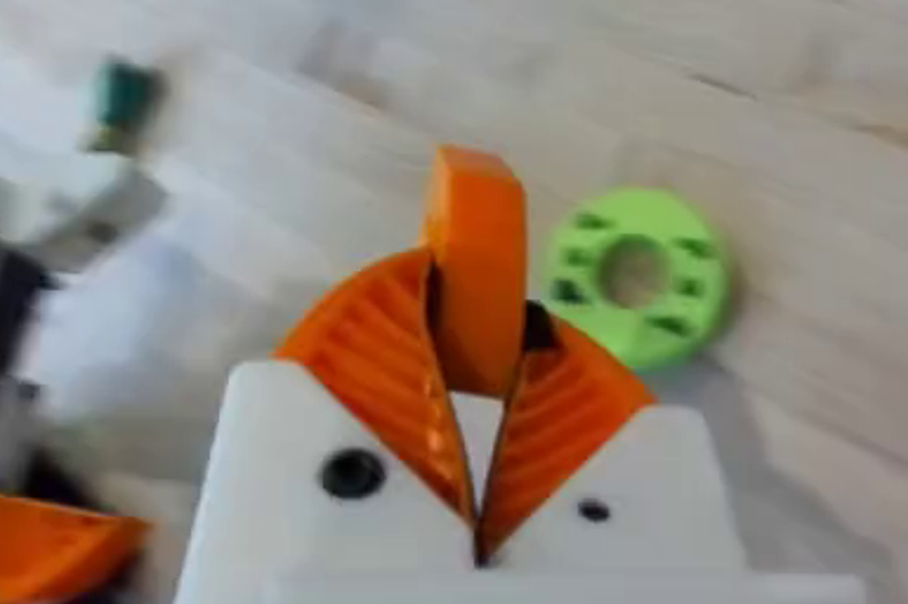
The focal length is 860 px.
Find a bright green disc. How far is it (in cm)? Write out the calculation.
Position in the image: (635, 222)
Opposite edges: (567, 222), (719, 329)
Apparent size = sqrt((719 - 567)^2 + (329 - 222)^2) = 186 px
Physical size ≈ 8.9 cm
Depth = focal length * physical size / apparent size = 860 * 8.9 / 186 = 41.2 cm
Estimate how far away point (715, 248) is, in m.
0.406
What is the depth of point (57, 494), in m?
0.511
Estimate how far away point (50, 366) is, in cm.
55.9
